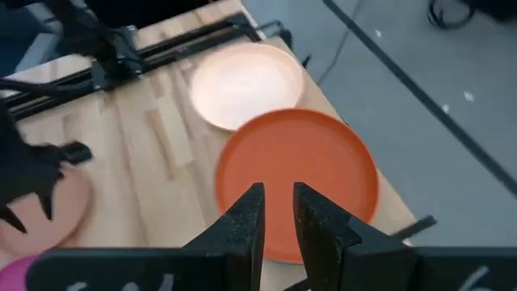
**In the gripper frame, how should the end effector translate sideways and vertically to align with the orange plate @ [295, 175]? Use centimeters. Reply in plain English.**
In gripper coordinates, pointing the fingers straight at the orange plate @ [295, 175] calls for a shift of 3.8 cm right and 9.4 cm down.

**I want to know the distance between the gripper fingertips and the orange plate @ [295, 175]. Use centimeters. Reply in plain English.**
The distance separating the orange plate @ [295, 175] from the fingertips is 22.4 cm.

